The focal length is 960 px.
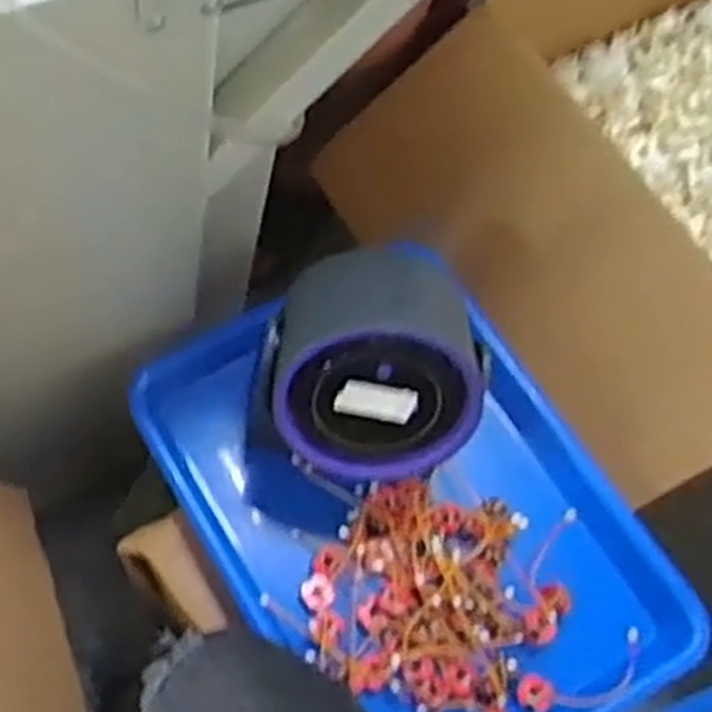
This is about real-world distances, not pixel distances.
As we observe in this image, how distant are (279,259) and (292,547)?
47.1 cm

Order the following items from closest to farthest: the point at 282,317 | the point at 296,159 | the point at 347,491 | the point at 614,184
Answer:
the point at 282,317
the point at 347,491
the point at 614,184
the point at 296,159

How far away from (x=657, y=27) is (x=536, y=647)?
0.672 metres

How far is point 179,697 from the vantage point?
461 mm

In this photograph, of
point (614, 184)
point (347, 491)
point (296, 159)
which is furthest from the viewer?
point (296, 159)

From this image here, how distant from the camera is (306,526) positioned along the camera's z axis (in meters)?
0.635

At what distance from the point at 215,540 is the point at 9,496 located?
0.476ft

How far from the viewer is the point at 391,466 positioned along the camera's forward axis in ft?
1.935

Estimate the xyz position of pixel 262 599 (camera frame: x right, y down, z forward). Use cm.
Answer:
(-6.1, 15.2, 60.1)

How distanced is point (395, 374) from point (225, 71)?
0.622 ft

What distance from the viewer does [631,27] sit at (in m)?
1.022

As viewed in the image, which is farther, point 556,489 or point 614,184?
point 614,184

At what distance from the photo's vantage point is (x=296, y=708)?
46.8 cm

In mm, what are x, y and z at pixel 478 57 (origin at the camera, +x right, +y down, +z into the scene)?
(91, -236, 789)

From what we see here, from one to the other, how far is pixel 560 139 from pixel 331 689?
1.515 feet

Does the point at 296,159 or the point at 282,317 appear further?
the point at 296,159

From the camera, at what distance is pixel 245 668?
0.472 metres

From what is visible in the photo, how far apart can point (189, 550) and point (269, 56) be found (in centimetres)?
31.7

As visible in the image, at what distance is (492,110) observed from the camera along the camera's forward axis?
79.2 cm

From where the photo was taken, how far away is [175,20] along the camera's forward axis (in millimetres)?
405

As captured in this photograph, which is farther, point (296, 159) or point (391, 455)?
point (296, 159)

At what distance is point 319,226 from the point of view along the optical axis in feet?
3.222

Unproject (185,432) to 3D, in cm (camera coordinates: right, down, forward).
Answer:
(-11.7, 5.2, 63.8)
